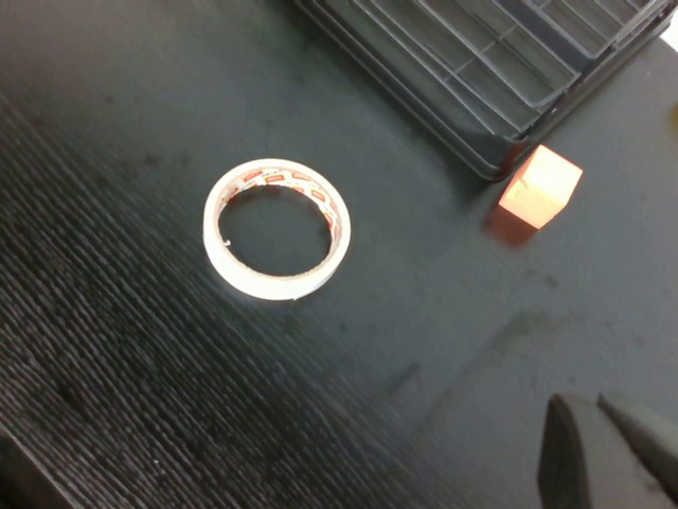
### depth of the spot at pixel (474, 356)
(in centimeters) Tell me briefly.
42.3 cm or so.

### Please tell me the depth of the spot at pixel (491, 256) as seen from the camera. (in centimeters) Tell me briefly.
45.9 cm from the camera.

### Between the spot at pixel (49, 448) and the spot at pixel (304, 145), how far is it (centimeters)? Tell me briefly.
It's about 25.0 cm.

